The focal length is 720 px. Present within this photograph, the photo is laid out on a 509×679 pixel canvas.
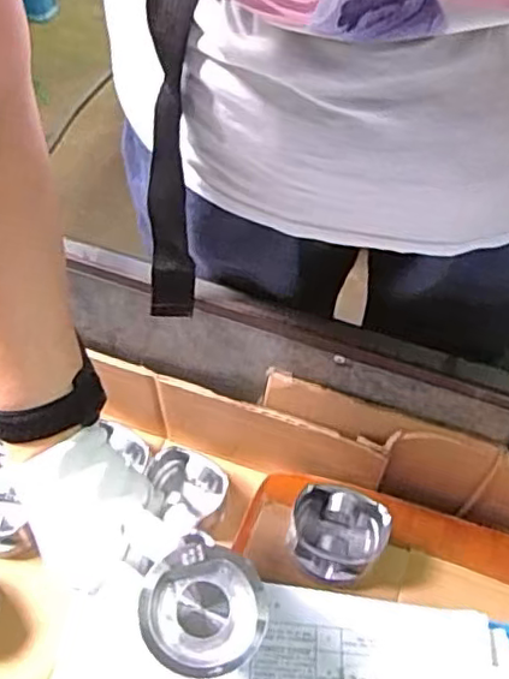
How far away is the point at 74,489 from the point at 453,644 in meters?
0.292

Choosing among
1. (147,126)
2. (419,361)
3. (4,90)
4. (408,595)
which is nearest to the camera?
(4,90)

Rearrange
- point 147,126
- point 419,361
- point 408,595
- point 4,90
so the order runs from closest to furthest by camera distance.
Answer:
1. point 4,90
2. point 147,126
3. point 419,361
4. point 408,595

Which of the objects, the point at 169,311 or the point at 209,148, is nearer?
the point at 209,148

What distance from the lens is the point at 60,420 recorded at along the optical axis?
42.6cm

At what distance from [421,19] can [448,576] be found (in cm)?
44.0

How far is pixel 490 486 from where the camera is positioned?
580 millimetres

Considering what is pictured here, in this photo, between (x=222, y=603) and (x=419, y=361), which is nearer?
(x=222, y=603)

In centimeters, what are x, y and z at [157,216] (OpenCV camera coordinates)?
(-6.4, -8.0, 47.1)

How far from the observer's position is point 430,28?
0.280 m

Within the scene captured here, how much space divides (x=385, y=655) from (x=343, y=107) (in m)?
0.369

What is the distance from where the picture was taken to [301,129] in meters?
0.351

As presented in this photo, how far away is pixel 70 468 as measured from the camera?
0.429m

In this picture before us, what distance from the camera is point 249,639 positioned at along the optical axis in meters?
0.406

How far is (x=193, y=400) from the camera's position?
0.623 metres

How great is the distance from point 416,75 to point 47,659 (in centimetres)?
52.2

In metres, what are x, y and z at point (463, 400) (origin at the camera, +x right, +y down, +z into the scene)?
(0.148, 0.044, 0.514)

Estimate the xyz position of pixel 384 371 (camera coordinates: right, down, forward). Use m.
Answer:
(0.094, 0.024, 0.522)

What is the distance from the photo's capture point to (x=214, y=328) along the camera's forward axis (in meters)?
0.548

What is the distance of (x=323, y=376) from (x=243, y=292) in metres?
0.090

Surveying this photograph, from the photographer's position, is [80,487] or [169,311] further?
[169,311]

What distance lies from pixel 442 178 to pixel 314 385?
0.243 metres

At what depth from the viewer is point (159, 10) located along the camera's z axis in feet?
1.187
